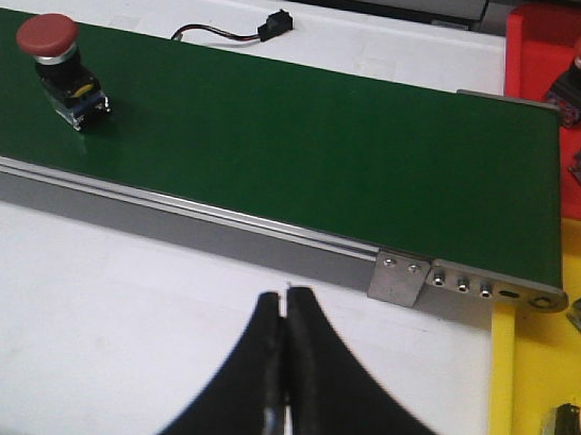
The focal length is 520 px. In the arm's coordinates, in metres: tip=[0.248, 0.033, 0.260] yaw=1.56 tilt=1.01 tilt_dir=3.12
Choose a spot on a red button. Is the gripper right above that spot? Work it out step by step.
Red button: at (55, 51)
Spot straight below the gripper: below the picture
Offset right in the picture ≈ -0.145 m
Offset up in the picture ≈ 0.229 m
Picture right, in the arm's axes = (cos(yaw), sin(yaw)) = (cos(1.56), sin(1.56)) = (0.011, 1.000)
Picture up, in the arm's axes = (-sin(yaw), cos(yaw)) = (-1.000, 0.011)
Move = offset right × picture right + offset up × picture up = -0.145 × (0.011, 1.000) + 0.229 × (-1.000, 0.011) = (-0.231, -0.142) m
Target = tip + move = (0.248, 0.033) + (-0.231, -0.142) = (0.017, -0.109) m
Distance to move = √((-0.231)² + (-0.142)²) = 0.271 m
Lined up (within 0.02 m)? 0.271 ≥ 0.02, so no
